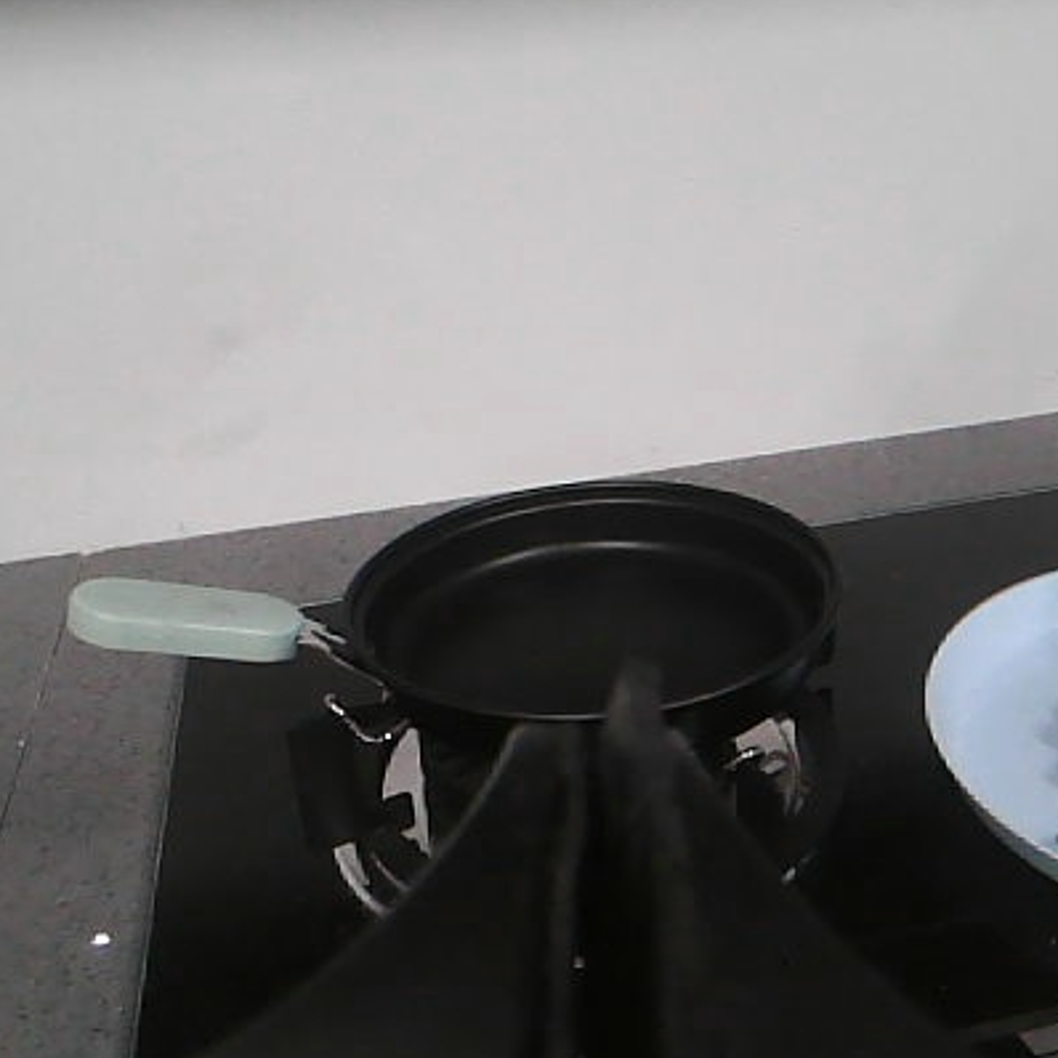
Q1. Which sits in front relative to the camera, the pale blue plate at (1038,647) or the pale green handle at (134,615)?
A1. the pale green handle

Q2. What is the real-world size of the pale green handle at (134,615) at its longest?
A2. 6.3 centimetres

